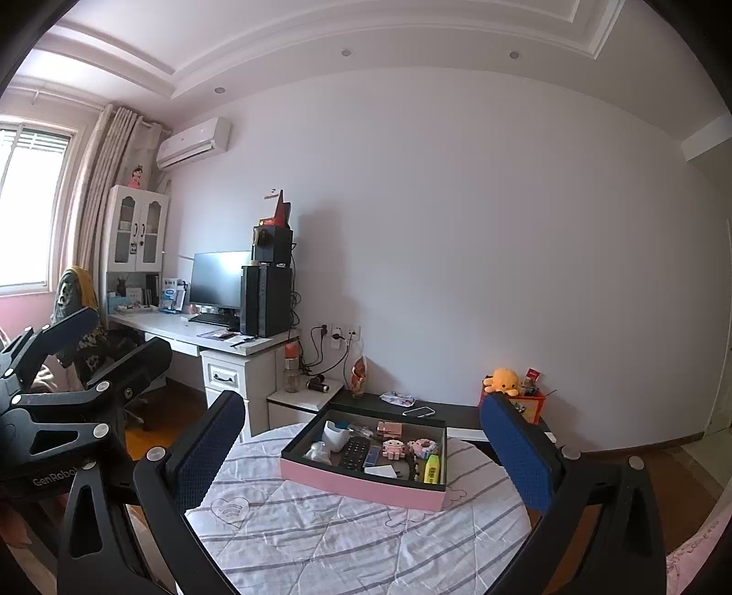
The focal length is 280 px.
1. Given the black remote at (355, 451) and the pink-sided box at (348, 483), return the one farther from the camera.
the black remote
2. Pixel (532, 162) — depth? A rough figure will do.
1.2 m
3. Can you tell if the orange plush at (503, 381) is more than 2 m away from the camera?
no
4. Need depth of the yellow highlighter at (431, 469) from the camera. A rough figure will do.
0.5 m
